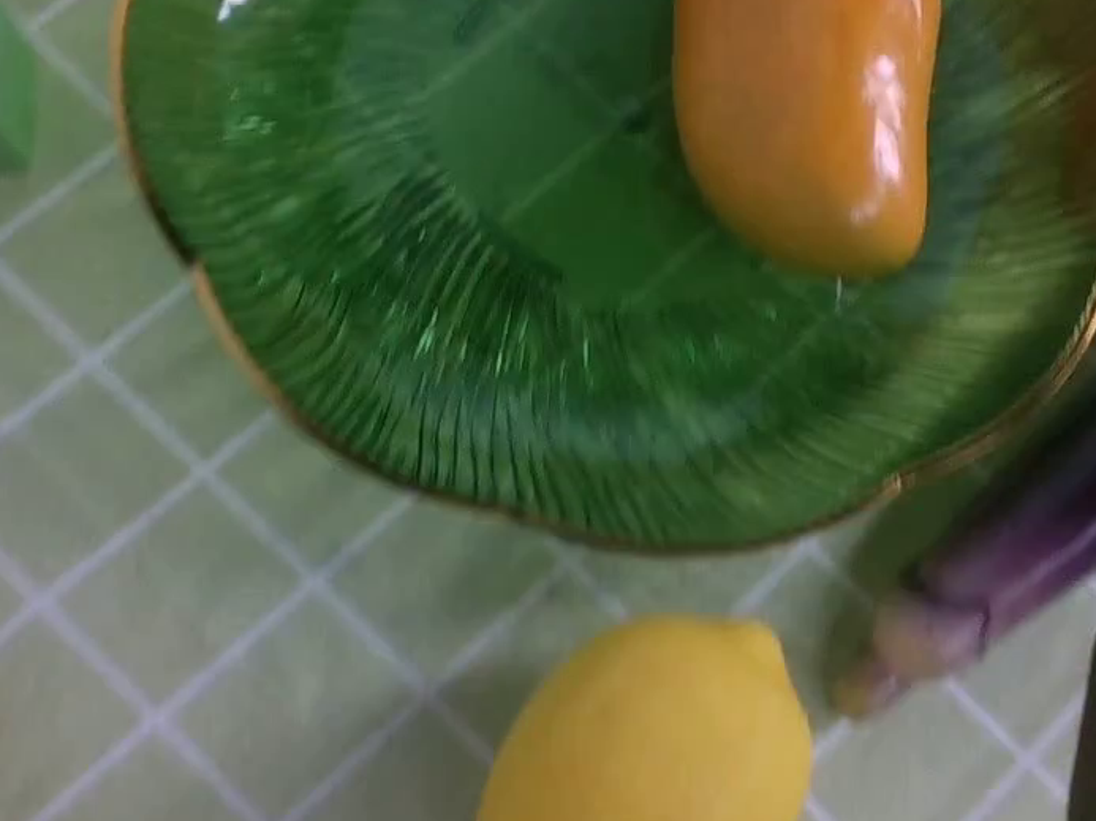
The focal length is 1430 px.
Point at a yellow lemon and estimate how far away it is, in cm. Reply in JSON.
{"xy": [652, 768], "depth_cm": 29.3}
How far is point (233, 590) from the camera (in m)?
0.345
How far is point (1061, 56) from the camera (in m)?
0.362
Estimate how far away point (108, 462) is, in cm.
34.6
